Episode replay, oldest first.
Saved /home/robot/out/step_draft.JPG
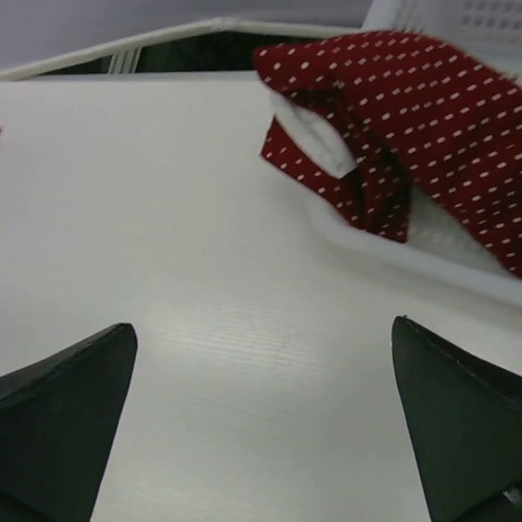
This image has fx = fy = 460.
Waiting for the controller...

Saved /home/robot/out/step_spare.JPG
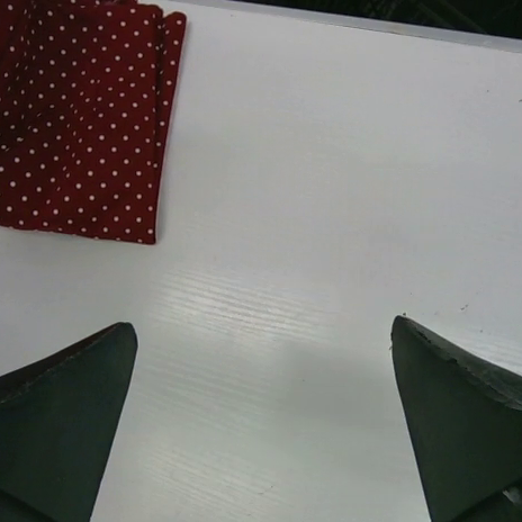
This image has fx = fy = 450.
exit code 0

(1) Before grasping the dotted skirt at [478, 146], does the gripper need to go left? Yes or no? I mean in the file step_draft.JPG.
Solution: no
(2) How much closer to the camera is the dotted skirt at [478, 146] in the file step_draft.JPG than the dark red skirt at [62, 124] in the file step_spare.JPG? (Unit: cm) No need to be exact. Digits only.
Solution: 7
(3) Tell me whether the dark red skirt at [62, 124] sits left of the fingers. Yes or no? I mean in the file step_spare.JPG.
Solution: yes
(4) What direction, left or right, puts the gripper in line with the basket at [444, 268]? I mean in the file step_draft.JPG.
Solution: right
